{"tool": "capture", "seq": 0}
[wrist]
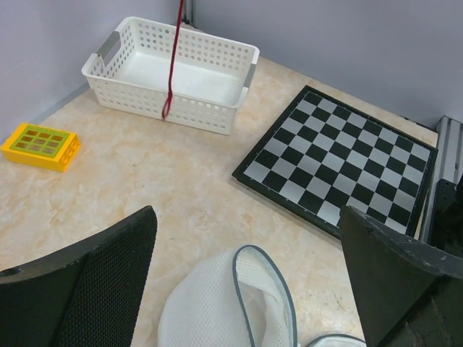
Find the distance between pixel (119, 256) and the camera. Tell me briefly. Approximately 4.2 in.
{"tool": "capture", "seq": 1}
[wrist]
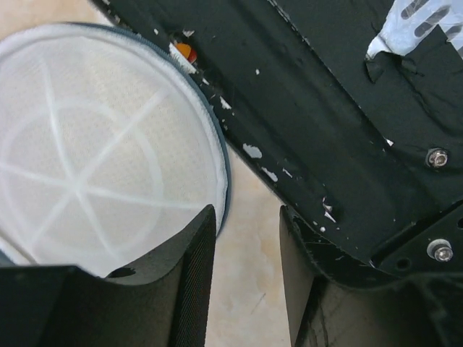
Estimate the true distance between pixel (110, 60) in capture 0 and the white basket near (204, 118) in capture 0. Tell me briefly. It's about 9.2 in.
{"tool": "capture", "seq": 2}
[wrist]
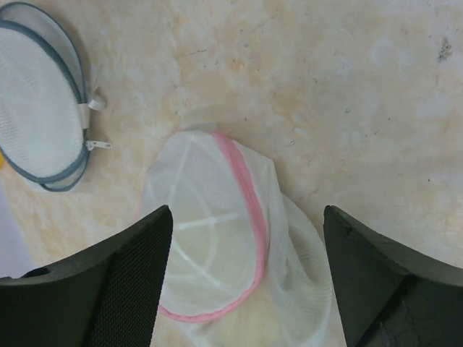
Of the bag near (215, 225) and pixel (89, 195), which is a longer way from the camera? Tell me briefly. Pixel (89, 195).
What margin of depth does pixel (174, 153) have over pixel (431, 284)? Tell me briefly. Depth difference is 7.6 in.
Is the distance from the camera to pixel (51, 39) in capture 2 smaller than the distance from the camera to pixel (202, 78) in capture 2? No.
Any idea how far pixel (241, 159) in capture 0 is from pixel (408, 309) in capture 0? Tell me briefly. Roughly 20.5 in.
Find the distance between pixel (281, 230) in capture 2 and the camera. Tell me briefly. Looks like 8.0 in.
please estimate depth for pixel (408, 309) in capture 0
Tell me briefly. It's about 3.2 in away.
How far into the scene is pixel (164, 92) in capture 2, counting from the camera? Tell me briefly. Around 10.8 in.
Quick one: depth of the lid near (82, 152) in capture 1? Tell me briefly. The lid near (82, 152) in capture 1 sits about 7.3 in away.
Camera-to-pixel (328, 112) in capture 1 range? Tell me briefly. Close to 6.4 in.
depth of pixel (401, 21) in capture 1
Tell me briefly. The camera is 5.6 in from pixel (401, 21) in capture 1.
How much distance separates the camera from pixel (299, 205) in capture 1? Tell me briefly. Approximately 7.2 in.
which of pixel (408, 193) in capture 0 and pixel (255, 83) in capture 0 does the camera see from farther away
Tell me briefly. Pixel (255, 83) in capture 0 is deeper.
